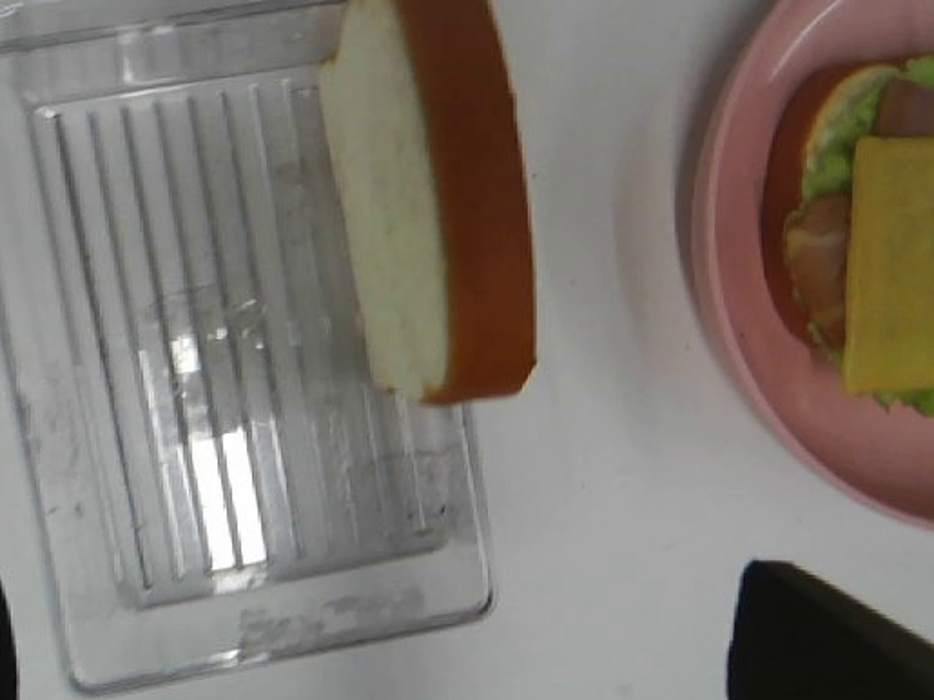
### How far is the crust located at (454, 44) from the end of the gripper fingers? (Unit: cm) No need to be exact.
That's about 12 centimetres.

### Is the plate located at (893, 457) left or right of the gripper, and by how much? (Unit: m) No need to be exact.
Roughly 0.19 metres to the right for the plate located at (893, 457).

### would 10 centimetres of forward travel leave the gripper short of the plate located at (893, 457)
Yes.

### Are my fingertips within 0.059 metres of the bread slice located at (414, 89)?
No.

